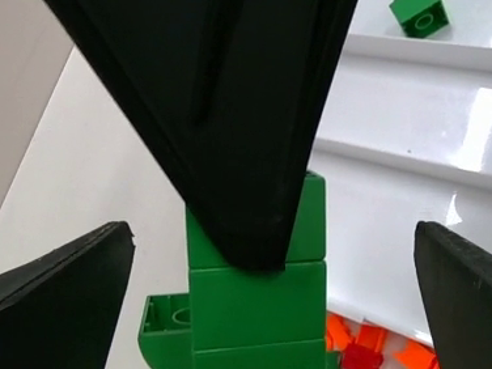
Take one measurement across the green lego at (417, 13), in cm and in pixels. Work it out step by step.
Physical size ≈ 3.2 cm
Endpoints: (400, 24), (441, 0)
Size in pixels = √((441 − 400)² + (24 − 0)²) = 48 px
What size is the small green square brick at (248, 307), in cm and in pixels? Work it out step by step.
Physical size ≈ 3.2 cm
Endpoints: (191, 311), (324, 302)
Size in pixels = √((324 − 191)² + (311 − 302)²) = 133 px
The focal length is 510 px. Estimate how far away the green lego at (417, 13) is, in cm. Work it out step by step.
Depth = focal length × physical size / size in pixels = 510 × 3.2 / 48 = 34.0 cm
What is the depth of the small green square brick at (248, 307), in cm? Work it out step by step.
Depth = focal length × physical size / size in pixels = 510 × 3.2 / 133 = 12.3 cm
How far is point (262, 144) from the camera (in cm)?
11.2
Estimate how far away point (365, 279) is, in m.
0.341
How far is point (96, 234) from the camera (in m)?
0.132
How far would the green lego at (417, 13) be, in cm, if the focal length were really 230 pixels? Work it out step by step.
Depth = focal length × physical size / size in pixels = 230 × 3.2 / 48 = 15.3 cm
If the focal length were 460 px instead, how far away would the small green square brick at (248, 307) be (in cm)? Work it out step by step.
Depth = focal length × physical size / size in pixels = 460 × 3.2 / 133 = 11.1 cm
